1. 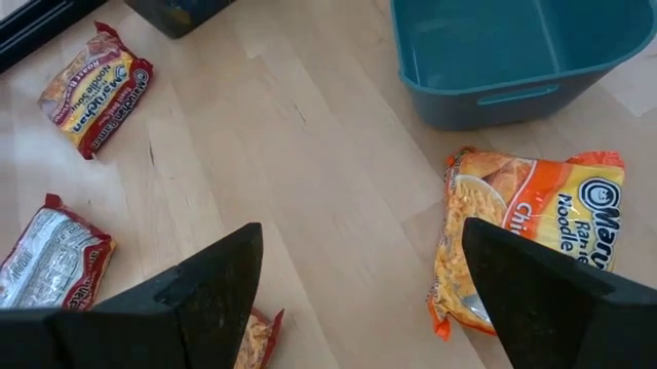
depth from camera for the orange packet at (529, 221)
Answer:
21 centimeters
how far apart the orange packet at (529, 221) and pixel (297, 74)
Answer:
25 centimeters
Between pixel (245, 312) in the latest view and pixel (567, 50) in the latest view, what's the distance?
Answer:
31 centimeters
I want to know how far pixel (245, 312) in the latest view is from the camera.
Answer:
9 centimeters
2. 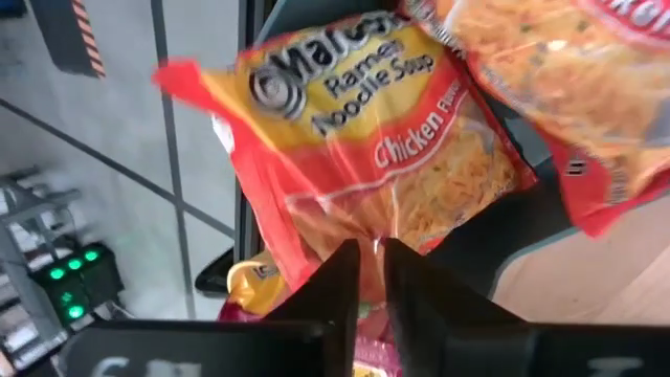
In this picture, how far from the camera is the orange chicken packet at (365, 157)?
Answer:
13 centimeters
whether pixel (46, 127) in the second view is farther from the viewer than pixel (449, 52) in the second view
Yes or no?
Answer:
yes
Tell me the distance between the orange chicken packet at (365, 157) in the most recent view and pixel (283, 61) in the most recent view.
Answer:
5 centimeters
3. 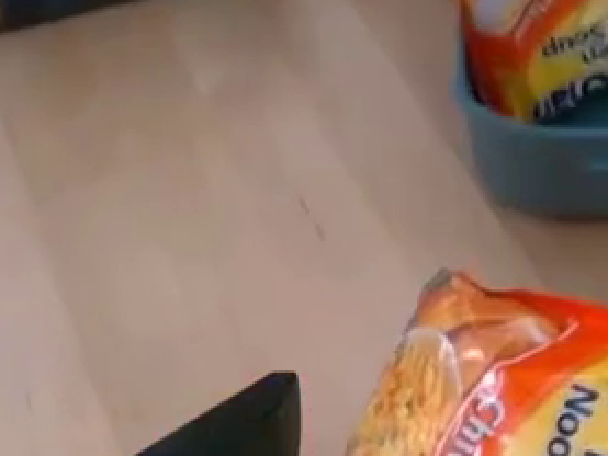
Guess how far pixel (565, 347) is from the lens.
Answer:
20 centimeters
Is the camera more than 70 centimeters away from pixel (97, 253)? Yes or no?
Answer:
no
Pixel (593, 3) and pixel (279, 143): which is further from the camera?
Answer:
pixel (279, 143)
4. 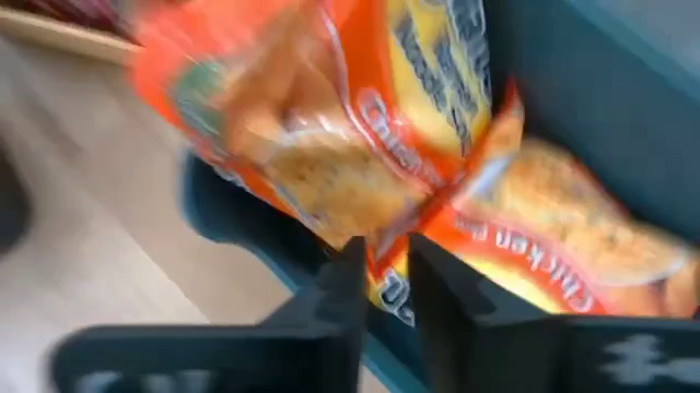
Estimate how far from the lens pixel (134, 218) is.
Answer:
19 centimeters
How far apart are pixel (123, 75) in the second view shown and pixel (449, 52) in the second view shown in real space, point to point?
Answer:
203 centimeters
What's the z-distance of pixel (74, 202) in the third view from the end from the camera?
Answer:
277 centimeters
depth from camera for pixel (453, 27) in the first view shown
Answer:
31 centimeters
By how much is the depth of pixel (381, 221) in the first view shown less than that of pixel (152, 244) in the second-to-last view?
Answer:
7 centimeters
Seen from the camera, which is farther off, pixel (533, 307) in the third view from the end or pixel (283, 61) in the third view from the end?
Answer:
pixel (533, 307) in the third view from the end
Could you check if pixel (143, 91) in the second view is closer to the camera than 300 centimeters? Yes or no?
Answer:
yes
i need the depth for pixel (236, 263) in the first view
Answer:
8 centimeters
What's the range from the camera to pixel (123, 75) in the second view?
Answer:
173 centimeters
